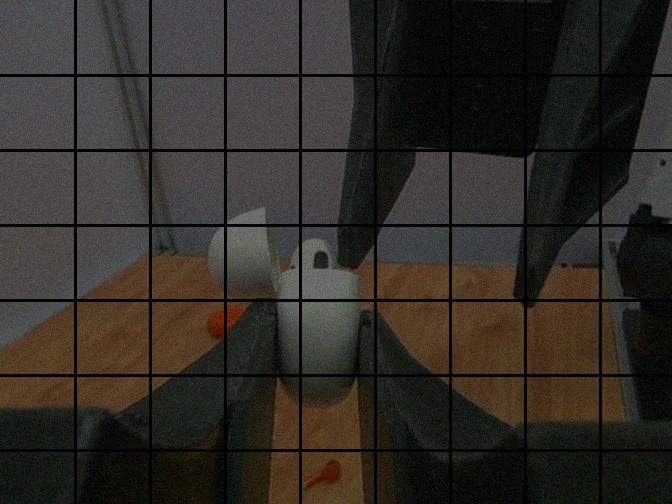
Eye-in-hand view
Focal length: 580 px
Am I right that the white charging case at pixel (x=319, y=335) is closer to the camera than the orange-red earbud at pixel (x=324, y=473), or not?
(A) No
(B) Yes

B

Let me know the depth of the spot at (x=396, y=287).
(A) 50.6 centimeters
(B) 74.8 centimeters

B

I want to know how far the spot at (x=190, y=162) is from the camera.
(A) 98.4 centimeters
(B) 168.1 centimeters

A

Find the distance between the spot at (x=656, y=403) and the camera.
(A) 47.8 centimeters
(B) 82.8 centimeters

A

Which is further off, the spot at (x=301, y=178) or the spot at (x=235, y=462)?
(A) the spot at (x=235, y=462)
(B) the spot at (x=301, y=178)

B

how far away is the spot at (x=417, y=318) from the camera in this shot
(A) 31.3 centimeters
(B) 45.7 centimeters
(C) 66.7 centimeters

C

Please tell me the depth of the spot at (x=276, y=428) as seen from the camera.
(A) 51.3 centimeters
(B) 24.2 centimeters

A

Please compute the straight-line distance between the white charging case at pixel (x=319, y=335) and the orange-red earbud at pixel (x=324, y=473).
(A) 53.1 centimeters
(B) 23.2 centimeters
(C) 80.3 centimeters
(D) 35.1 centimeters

D

